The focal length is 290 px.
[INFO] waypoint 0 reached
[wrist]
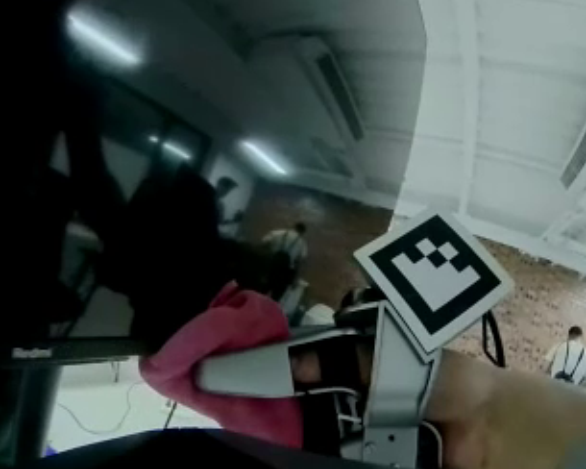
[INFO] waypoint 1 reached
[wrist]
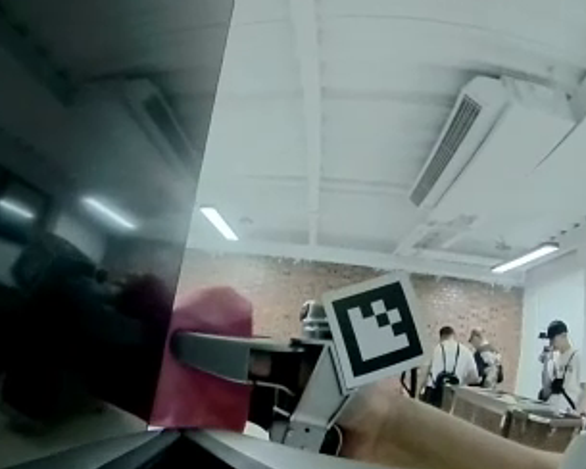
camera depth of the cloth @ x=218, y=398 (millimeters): 213
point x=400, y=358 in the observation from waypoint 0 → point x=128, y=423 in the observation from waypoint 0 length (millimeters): 1577
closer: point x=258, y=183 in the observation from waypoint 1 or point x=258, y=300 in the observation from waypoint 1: point x=258, y=183 in the observation from waypoint 1
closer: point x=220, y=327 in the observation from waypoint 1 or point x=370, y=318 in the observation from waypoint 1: point x=370, y=318 in the observation from waypoint 1
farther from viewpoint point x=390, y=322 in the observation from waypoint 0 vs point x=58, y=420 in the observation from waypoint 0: point x=58, y=420 in the observation from waypoint 0
